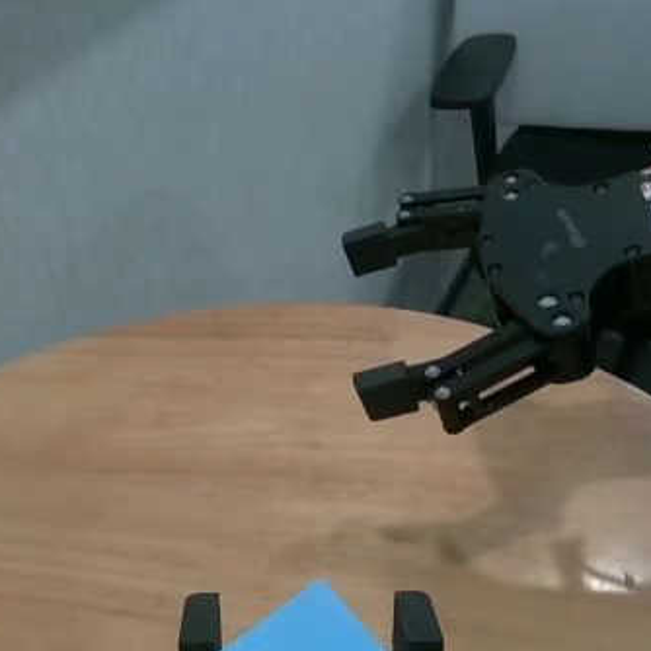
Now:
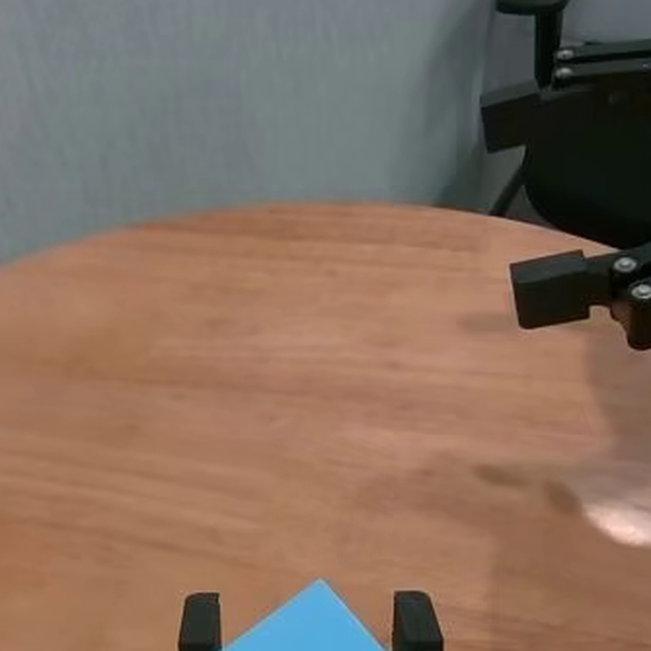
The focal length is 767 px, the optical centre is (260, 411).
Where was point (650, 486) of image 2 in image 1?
[524, 536]
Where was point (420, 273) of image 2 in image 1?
[338, 363]
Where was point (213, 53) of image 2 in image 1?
[166, 171]
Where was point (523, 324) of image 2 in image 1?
[370, 418]
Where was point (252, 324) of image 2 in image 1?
[196, 416]
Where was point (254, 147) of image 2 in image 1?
[211, 246]
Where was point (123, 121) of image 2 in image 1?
[87, 238]
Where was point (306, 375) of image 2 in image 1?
[241, 457]
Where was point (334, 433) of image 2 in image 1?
[263, 507]
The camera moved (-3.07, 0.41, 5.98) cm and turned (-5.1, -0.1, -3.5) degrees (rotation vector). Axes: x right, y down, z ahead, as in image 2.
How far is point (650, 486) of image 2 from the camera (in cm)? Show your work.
Match in image 1: (524, 536)
Lens distortion: small
Corrected for the turn = (524, 536) rotated by (5.1, 0.1, 3.5) degrees = (517, 483)
Disparity in x = 517 - 650 = -133 px
Pixels from centre = 517 - 260 = 257 px
Depth = (focal length * move right - pixels from centre * move ahead) / disparity = (767 * (-3.07) - 257 * 5.98) / (-133) = (-2354.69 - 1536.86) / (-133) = -3891.55 / (-133) = 29.3 cm
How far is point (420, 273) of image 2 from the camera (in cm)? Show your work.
Match in image 1: (338, 363)
Lens distortion: small
Corrected for the turn = (338, 363) rotated by (5.1, 0.1, 3.5) degrees = (345, 299)
Disparity in x = 345 - 420 = -75 px
Pixels from centre = 345 - 260 = 85 px
Depth = (focal length * move right - pixels from centre * move ahead) / disparity = (767 * (-3.07) - 85 * 5.98) / (-75) = (-2354.69 - 508.3) / (-75) = -2862.99 / (-75) = 38.2 cm
